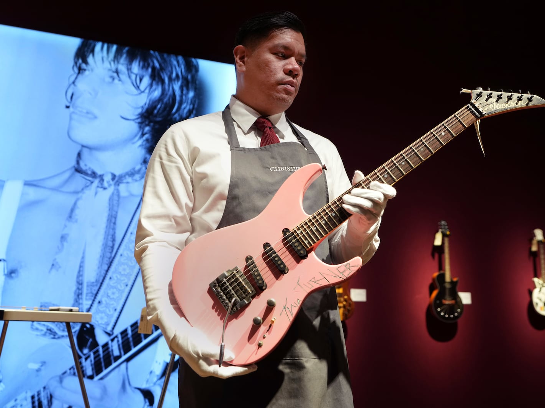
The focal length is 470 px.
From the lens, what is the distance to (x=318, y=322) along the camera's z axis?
51.0 inches

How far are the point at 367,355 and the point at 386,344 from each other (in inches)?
6.8

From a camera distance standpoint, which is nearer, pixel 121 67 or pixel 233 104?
pixel 233 104

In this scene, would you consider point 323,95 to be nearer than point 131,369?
No

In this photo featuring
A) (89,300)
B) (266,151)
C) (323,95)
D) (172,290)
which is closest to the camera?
(172,290)

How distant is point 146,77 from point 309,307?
7.26ft

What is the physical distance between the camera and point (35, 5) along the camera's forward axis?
293 cm

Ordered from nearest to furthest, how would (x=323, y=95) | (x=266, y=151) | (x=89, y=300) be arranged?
(x=266, y=151) < (x=89, y=300) < (x=323, y=95)

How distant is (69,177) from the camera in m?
2.76

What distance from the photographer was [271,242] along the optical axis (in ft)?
4.07

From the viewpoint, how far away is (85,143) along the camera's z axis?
9.24 ft

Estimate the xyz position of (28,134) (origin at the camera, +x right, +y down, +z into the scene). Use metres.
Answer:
(-1.41, -0.40, 2.74)

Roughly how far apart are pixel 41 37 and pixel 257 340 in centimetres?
259

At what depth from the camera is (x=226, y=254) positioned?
47.6 inches

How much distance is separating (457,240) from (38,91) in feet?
10.4

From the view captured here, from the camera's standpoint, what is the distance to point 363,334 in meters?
3.36

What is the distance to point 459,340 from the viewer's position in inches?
142

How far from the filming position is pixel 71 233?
8.87ft

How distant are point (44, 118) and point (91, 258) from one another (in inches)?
34.5

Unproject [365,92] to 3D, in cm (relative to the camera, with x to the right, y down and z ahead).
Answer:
(72, -87, 365)

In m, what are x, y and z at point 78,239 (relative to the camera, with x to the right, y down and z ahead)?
(-1.11, 0.21, 2.71)

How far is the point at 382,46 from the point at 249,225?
9.74ft

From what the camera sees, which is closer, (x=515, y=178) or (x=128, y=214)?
(x=128, y=214)
